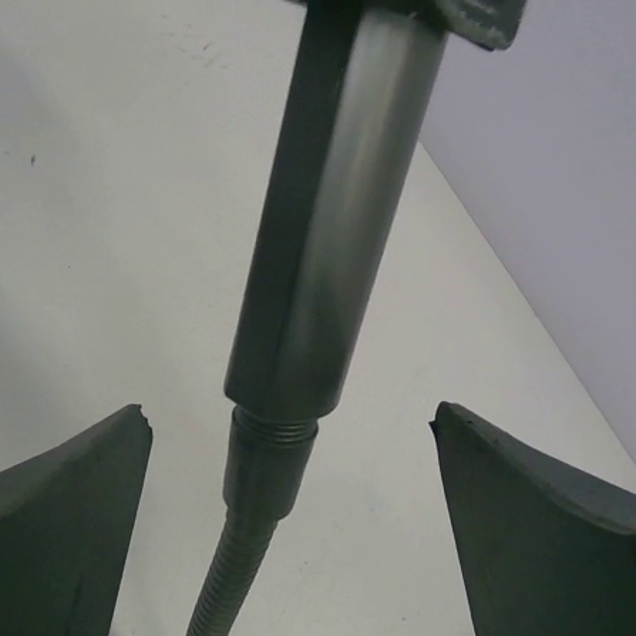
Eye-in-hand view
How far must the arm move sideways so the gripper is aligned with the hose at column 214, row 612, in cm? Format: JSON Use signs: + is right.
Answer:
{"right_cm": -2.3}
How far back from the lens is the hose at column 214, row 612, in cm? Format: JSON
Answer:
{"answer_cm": 16.4}
